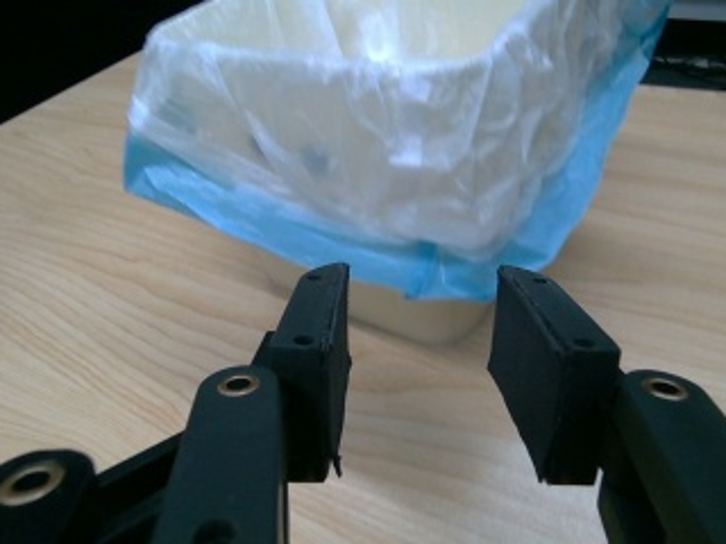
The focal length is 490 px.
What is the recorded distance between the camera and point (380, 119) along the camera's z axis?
0.493ft

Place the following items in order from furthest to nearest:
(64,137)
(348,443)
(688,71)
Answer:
1. (688,71)
2. (64,137)
3. (348,443)

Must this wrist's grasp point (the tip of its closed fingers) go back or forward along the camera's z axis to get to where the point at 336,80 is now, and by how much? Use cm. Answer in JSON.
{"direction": "forward", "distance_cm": 4.1}

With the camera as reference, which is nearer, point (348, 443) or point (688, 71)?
point (348, 443)

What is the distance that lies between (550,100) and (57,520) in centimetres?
18.8

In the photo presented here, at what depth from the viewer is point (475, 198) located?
0.155 m

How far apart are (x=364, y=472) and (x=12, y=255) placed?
316 mm

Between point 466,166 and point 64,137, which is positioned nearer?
point 466,166

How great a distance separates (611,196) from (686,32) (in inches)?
76.96

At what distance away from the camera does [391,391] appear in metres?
0.237

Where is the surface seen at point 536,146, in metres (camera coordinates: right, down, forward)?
(0.067, -0.048, 0.187)

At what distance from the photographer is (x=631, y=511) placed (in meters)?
0.065

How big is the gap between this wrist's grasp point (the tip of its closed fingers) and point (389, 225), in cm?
6.3

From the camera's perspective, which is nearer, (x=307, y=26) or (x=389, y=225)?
(x=389, y=225)

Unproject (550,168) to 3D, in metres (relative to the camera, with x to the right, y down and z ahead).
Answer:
(0.080, -0.044, 0.207)

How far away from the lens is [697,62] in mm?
1745

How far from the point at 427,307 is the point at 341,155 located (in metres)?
0.096

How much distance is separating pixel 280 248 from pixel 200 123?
0.058 m

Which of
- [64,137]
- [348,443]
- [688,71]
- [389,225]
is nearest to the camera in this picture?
[389,225]

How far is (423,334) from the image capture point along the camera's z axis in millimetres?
249

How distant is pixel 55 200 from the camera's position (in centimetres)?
41.4

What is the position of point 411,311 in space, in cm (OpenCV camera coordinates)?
(2.4, 1.9, 24.2)

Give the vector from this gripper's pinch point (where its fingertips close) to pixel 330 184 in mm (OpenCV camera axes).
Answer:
(-25, -38, 66)

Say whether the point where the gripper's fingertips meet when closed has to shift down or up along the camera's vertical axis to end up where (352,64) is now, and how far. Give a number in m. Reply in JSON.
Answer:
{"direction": "up", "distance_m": 0.070}

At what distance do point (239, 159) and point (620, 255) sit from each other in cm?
21.3

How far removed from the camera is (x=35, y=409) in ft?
0.862

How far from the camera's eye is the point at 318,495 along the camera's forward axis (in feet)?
0.681
